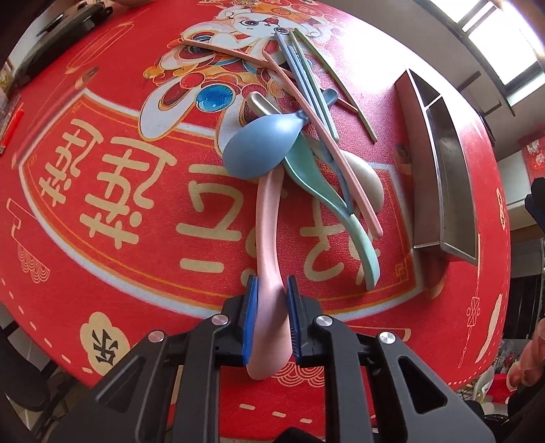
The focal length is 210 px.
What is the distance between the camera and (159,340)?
61mm

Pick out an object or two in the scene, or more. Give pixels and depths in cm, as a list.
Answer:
- green spoon [327, 201]: 13.9 cm
- red mat [102, 239]: 11.7 cm
- pink spoon [269, 245]: 13.5 cm
- blue spoon [261, 150]: 11.9 cm
- chopsticks [307, 89]: 16.7 cm

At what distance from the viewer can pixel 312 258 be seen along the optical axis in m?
0.147

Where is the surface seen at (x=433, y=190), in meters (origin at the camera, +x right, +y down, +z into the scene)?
(0.152, -0.034, 0.150)

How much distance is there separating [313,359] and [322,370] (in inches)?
3.73

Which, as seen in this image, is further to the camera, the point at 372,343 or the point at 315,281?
the point at 315,281

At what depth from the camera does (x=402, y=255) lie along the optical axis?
0.544ft

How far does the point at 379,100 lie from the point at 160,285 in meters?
0.306

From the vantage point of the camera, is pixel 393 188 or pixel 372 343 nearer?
pixel 372 343

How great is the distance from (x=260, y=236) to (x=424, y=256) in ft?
0.562

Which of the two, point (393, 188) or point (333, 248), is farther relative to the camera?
point (393, 188)

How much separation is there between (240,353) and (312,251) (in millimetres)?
98

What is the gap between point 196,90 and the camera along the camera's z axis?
156 mm

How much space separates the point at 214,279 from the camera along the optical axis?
0.131 metres

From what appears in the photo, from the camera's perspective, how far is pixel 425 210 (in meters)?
0.160

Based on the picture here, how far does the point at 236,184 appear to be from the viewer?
0.146 meters

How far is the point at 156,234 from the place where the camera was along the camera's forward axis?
0.128 metres

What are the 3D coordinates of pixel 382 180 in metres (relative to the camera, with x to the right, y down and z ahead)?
(0.106, -0.044, 0.177)
